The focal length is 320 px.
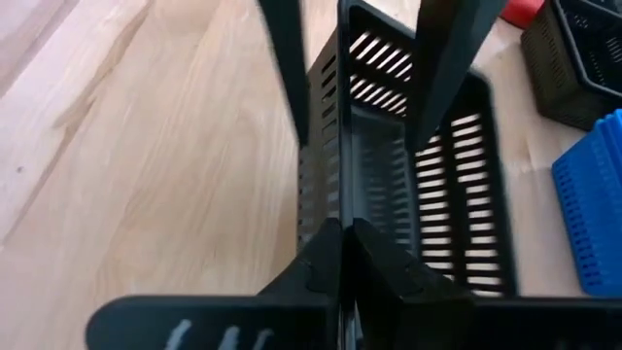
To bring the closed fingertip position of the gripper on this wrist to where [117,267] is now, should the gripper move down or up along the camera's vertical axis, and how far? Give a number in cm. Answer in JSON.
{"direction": "down", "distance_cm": 3.1}

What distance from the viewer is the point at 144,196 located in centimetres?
19.2

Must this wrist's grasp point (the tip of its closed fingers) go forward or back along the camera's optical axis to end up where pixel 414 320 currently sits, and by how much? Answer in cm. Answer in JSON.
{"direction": "back", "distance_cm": 5.7}

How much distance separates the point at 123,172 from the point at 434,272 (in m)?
0.193

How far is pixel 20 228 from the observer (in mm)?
167

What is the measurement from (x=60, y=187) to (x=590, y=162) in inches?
15.49

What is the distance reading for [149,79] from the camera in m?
0.228

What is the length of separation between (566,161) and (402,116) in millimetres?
205

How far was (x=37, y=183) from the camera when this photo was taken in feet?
0.586

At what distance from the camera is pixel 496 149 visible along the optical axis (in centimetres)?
17.1

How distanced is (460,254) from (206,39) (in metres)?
0.246

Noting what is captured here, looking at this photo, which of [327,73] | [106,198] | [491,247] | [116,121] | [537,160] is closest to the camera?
[327,73]

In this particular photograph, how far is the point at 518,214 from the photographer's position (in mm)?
275

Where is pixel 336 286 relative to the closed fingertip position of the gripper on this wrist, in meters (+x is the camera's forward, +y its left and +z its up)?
(-0.047, 0.006, -0.003)

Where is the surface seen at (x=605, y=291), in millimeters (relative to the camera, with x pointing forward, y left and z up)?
(239, -223, -86)

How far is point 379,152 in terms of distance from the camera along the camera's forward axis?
18.9cm

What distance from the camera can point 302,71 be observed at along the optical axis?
0.102m

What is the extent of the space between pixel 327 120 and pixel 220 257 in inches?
4.38

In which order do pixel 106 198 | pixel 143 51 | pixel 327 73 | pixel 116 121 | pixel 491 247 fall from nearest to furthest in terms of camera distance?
pixel 327 73 → pixel 491 247 → pixel 106 198 → pixel 116 121 → pixel 143 51

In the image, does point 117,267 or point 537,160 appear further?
point 537,160

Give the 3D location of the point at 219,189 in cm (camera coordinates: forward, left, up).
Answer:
(20.8, 6.2, -0.7)

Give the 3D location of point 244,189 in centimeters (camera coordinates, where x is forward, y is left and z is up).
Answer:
(21.3, 4.6, -0.8)

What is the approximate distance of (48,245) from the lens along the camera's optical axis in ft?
0.549

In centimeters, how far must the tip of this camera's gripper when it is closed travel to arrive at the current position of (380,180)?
8.2

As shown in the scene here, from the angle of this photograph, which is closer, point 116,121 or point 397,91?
point 397,91

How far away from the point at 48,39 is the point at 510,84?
435 millimetres
